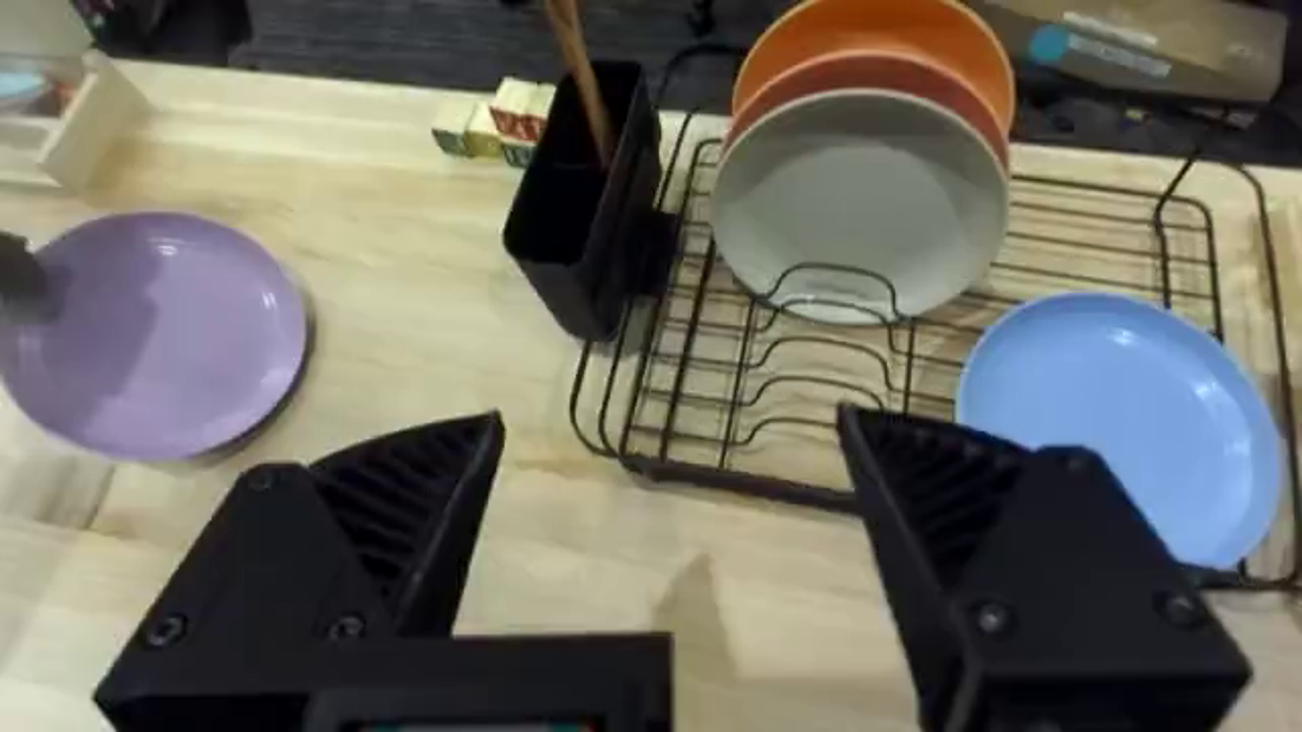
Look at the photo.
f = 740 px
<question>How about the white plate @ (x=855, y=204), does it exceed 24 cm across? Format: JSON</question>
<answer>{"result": false}</answer>
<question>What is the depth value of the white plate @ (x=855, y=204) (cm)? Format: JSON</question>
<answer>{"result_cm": 46.5}</answer>
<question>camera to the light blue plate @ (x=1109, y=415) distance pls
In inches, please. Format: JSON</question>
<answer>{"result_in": 17.9}</answer>
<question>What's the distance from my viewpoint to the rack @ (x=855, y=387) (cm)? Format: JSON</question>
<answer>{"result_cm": 50.1}</answer>
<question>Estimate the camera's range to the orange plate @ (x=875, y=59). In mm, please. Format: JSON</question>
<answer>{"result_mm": 399}</answer>
